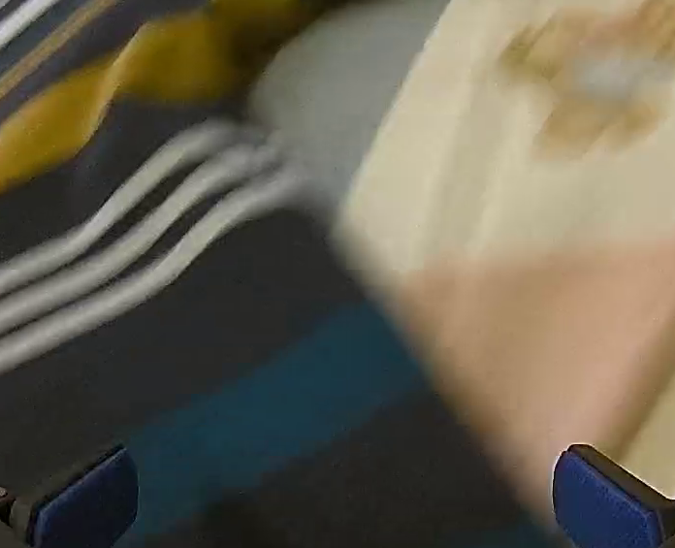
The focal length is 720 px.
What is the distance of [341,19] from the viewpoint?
23.3 centimetres

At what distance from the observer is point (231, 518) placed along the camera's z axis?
173 millimetres

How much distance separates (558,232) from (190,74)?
12.9 cm

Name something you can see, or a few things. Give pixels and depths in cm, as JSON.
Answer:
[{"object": "striped sweater", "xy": [35, 236], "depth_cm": 22.3}]

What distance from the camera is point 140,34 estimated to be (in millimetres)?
238

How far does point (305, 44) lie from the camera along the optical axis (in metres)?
0.237

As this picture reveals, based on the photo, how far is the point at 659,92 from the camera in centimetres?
18.5

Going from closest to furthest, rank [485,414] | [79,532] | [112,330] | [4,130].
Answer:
[79,532]
[485,414]
[112,330]
[4,130]

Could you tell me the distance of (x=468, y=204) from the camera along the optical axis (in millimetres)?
191

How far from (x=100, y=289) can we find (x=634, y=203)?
0.153 m

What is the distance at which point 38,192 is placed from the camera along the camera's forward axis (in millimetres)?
228

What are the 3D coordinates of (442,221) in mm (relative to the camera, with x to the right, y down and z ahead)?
(28, -14, 192)

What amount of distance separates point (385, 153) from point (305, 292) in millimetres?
48

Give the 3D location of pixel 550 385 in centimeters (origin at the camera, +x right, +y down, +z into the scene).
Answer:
(5.1, 2.7, 16.8)

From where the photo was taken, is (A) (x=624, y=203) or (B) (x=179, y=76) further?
(B) (x=179, y=76)

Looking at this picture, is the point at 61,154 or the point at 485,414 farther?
the point at 61,154

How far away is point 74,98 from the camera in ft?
0.780

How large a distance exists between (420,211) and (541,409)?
6.3cm
